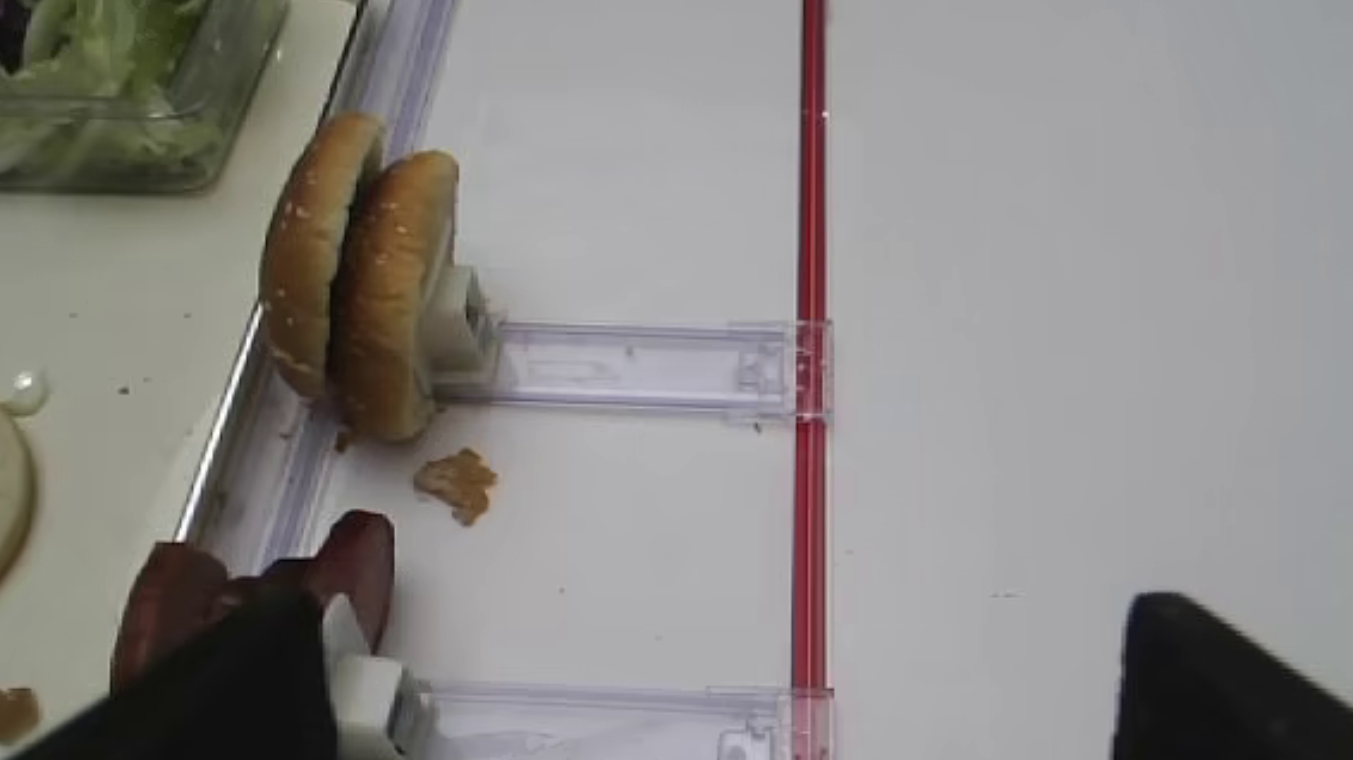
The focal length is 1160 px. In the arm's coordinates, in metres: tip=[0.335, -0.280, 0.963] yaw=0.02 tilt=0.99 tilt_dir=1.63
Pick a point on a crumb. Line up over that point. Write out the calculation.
Crumb: pixel (457, 479)
Spot straight below the gripper: below the picture
Gap right in the picture ≈ -0.097 m
Gap up in the picture ≈ 0.143 m
Picture right, in the arm's axes = (cos(yaw), sin(yaw)) = (cos(0.02), sin(0.02)) = (1.000, 0.020)
Picture up, in the arm's axes = (-sin(yaw), cos(yaw)) = (-0.020, 1.000)
Move = gap right × picture right + gap up × picture up = -0.097 × (1.000, 0.020) + 0.143 × (-0.020, 1.000) = (-0.100, 0.141) m
Goal = tip + move = (0.335, -0.280) + (-0.100, 0.141) = (0.235, -0.139) m
Length of the move = √((-0.100)² + 0.141²) = 0.173 m
Lined up before moving (within 0.02 m)? 0.173 ≥ 0.02, so no
